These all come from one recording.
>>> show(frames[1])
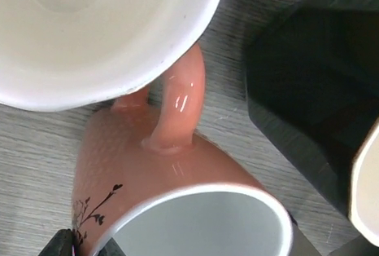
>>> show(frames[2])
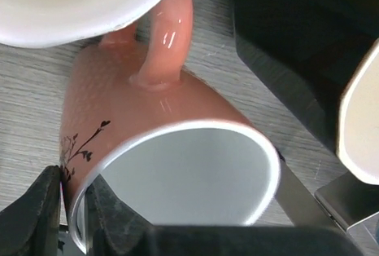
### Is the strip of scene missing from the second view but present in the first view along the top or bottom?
top

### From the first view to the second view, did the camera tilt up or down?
down

